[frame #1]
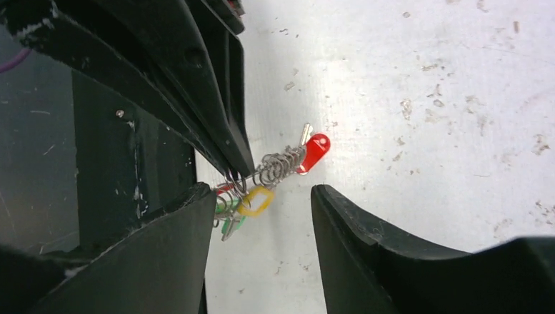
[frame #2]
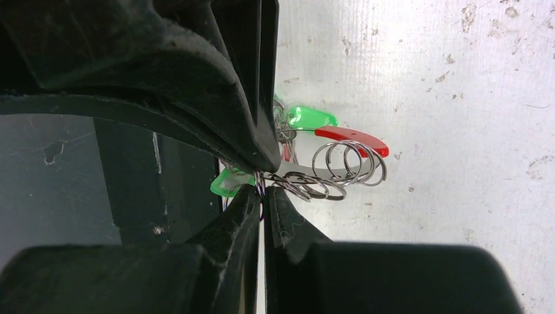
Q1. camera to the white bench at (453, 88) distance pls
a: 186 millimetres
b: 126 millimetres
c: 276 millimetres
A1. c

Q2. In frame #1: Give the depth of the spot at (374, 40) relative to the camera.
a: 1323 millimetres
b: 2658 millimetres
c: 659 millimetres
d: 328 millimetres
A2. d

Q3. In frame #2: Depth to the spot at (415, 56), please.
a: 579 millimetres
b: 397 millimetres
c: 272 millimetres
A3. c

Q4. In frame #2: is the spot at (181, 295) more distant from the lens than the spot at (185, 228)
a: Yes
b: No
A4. b

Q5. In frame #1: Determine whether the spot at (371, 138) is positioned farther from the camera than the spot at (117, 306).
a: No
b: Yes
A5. b

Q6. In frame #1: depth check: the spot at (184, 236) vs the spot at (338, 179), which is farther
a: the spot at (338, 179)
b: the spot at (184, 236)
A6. a

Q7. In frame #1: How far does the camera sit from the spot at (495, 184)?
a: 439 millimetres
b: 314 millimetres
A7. b

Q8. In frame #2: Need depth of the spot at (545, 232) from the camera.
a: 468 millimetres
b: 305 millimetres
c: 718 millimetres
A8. b

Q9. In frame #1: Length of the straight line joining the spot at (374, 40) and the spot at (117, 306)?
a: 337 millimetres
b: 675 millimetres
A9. a

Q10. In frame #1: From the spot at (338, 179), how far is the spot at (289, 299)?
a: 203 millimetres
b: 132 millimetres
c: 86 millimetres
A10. b

